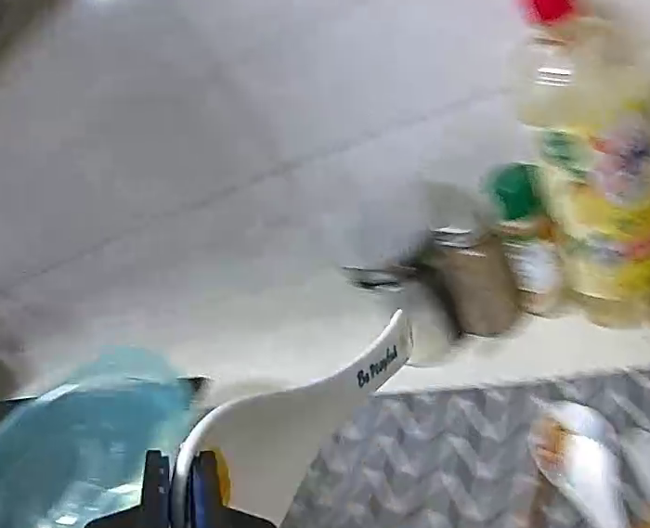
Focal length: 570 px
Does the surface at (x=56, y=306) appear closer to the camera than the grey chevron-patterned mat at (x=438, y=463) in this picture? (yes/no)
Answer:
no
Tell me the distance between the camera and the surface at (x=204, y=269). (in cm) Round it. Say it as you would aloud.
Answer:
sixty-one centimetres
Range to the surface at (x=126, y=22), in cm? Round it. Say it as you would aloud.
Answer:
forty-five centimetres
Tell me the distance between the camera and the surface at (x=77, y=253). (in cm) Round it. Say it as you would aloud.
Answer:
sixty-six centimetres
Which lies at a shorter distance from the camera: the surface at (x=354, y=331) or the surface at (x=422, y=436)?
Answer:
the surface at (x=422, y=436)
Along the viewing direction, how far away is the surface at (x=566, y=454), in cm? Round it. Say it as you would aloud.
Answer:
thirty-one centimetres
